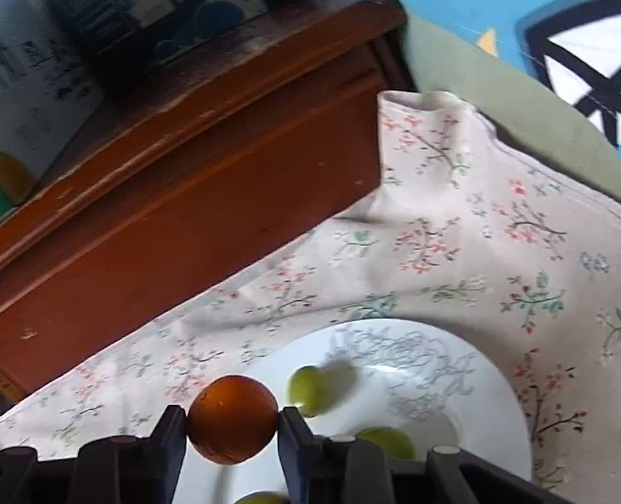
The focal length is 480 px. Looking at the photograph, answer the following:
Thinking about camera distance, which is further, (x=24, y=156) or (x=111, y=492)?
(x=24, y=156)

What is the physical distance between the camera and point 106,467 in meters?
0.075

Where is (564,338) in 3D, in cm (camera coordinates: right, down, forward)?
(14.5, 4.3, 24.1)

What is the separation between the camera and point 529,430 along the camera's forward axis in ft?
0.667

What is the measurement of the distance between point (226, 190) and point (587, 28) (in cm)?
27.7

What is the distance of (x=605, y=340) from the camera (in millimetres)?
219

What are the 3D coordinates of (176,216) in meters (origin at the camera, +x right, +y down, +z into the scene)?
(-0.102, -0.029, 0.361)

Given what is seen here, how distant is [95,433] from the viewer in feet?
1.122

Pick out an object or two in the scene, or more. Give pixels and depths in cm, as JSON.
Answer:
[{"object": "plate", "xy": [482, 381], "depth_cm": 23.5}, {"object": "small orange", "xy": [233, 418], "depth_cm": 12.9}]

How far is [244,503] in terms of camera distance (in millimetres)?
218

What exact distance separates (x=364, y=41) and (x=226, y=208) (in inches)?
6.50

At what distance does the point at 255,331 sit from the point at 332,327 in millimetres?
65

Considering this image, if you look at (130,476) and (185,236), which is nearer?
(130,476)

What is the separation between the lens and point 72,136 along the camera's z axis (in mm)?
439

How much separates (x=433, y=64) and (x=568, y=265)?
0.165m

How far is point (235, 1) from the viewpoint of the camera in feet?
1.509

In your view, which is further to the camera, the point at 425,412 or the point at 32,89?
the point at 32,89

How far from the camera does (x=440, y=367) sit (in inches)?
10.07
